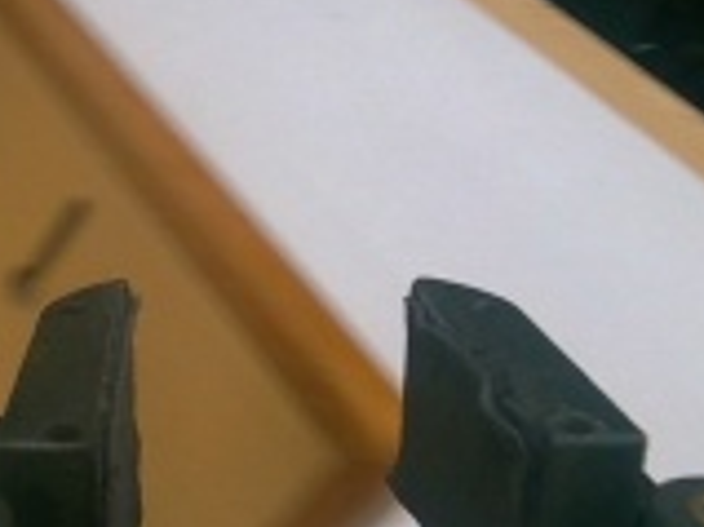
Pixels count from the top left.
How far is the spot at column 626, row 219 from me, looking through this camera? 0.439 m
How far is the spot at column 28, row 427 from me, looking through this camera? 0.074 m
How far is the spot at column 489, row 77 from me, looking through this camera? 0.494 m
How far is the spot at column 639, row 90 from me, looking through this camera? 0.572 m
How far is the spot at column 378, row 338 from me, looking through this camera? 0.332 m
